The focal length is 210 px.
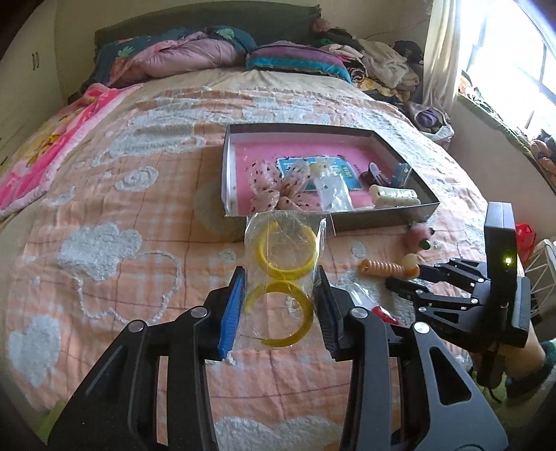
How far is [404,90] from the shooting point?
4.388 ft

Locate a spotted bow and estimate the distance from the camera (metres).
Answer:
(278, 187), 0.255 metres

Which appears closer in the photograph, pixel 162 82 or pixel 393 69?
pixel 162 82

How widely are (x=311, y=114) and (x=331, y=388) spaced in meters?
0.57

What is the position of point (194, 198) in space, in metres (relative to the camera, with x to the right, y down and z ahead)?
(-0.107, -0.029, 0.264)

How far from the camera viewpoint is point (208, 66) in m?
0.96

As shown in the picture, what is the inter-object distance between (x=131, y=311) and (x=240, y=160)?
0.878 feet

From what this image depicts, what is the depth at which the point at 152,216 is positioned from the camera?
23.6cm

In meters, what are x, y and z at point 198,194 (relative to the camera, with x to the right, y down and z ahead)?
(-0.104, -0.035, 0.269)

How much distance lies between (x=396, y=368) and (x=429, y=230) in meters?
0.17

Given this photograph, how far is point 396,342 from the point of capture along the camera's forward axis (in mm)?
62

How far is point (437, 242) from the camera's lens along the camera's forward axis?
0.26 m

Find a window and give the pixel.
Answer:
(514, 52)

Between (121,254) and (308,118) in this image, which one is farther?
(308,118)

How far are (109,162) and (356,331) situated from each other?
45.9 centimetres

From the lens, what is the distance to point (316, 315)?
99mm

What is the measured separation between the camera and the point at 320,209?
0.788 ft

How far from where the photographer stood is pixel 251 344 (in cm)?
10.5

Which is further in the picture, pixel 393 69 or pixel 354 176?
pixel 393 69
